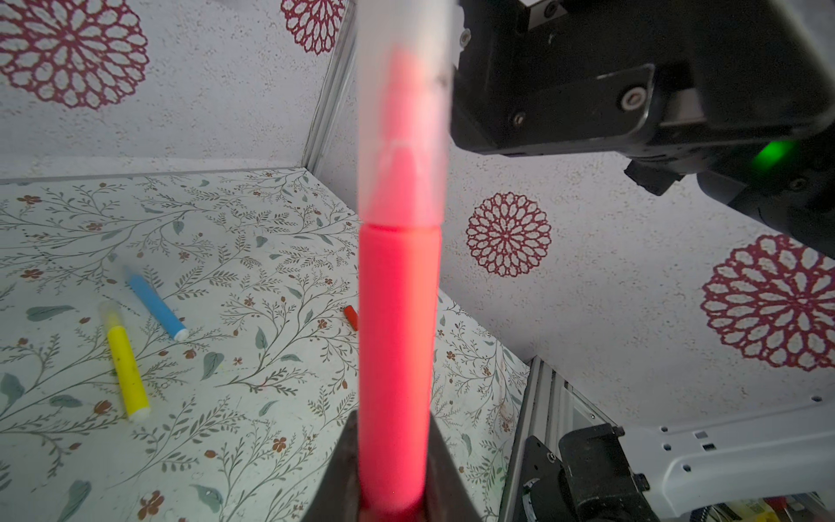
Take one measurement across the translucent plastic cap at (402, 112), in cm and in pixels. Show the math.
Physical size ≈ 1.5 cm
Endpoints: (359, 112), (449, 113)
Size in pixels = √((449 − 359)² + (113 − 112)²) = 90 px
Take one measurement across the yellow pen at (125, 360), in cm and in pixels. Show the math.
Physical size ≈ 13.2 cm
Endpoints: (109, 300), (141, 421)
Size in pixels = √((141 − 109)² + (421 − 300)²) = 125 px
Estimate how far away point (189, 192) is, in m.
0.515
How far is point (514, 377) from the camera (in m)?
0.560
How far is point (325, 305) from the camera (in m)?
0.474
